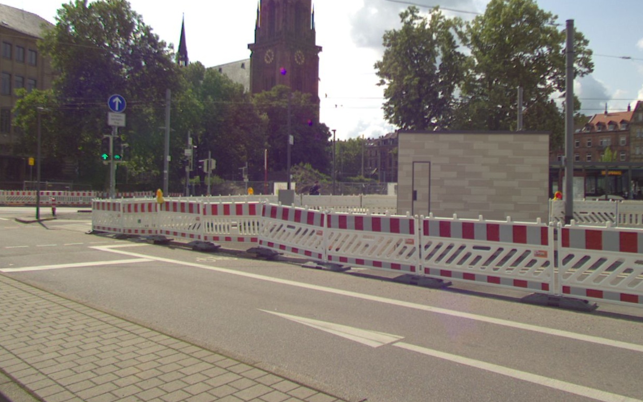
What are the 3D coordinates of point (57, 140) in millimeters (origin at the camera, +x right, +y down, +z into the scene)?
(-25427, -5702, 50983)

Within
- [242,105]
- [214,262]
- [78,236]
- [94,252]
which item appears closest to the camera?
[214,262]

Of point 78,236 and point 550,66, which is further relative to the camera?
point 550,66

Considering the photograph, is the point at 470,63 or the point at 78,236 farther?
the point at 470,63

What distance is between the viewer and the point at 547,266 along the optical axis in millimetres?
11159

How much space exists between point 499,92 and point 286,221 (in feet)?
136

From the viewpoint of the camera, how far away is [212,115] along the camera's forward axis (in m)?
60.4

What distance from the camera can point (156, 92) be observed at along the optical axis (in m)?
58.1

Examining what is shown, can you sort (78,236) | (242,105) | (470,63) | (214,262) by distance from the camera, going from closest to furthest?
(214,262) < (78,236) < (470,63) < (242,105)

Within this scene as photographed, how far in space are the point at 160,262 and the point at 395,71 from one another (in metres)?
45.2

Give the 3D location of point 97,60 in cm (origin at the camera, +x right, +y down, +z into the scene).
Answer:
(-2175, -1327, 5078)

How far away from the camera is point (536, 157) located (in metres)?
12.6

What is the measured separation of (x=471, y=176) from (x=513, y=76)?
4199 cm

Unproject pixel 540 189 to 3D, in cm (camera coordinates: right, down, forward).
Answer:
(533, -28, 1256)

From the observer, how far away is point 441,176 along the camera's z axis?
12.9 m

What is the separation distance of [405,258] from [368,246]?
2382 mm

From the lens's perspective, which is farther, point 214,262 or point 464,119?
point 464,119

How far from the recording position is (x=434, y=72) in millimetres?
54459

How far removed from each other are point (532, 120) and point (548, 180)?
3858 cm

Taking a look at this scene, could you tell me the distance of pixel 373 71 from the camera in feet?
190

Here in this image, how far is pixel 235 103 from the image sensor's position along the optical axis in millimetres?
63717

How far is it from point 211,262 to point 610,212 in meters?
13.7

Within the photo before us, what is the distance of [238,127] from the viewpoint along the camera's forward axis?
202 ft
